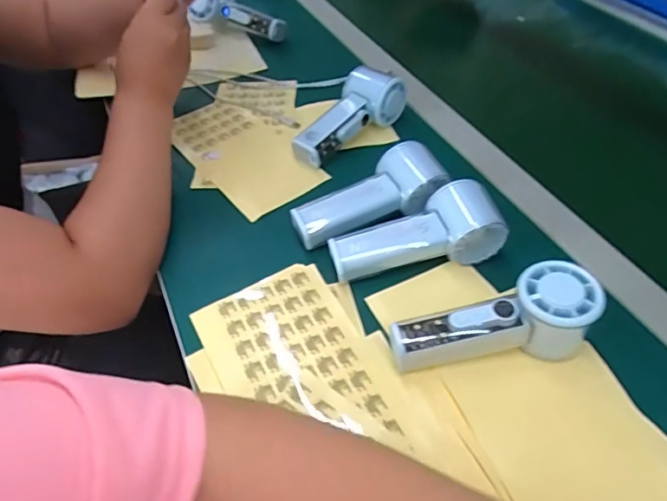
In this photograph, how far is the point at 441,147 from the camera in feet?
1.885

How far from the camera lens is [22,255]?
15.14 inches

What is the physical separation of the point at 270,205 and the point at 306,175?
0.056 meters

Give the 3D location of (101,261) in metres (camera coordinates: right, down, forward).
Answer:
(-0.198, 0.009, 0.421)

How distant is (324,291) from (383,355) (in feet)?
0.254

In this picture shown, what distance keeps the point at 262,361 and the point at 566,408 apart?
22.9 cm

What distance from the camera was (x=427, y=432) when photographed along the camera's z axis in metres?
0.351

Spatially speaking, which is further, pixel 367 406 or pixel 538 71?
pixel 538 71

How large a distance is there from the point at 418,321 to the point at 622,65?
2.430 feet

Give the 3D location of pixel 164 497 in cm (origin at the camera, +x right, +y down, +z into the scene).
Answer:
(-7.5, 10.9, 21.9)

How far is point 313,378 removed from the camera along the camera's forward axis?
0.371 meters

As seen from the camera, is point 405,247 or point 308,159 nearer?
point 405,247

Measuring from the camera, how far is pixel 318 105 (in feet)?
2.053

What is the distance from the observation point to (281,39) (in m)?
0.738

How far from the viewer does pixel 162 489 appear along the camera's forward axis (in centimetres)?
21.8

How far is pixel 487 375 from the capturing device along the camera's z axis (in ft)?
1.251

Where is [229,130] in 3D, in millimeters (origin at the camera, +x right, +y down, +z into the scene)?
(-127, -148, 606)

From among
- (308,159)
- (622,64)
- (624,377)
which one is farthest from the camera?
(622,64)

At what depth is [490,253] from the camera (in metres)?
0.445

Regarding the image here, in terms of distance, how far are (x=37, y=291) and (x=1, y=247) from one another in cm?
4.2

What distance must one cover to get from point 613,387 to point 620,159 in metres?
0.633

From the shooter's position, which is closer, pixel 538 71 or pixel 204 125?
pixel 204 125

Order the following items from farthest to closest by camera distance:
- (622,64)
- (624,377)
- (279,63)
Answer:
(622,64) > (279,63) > (624,377)
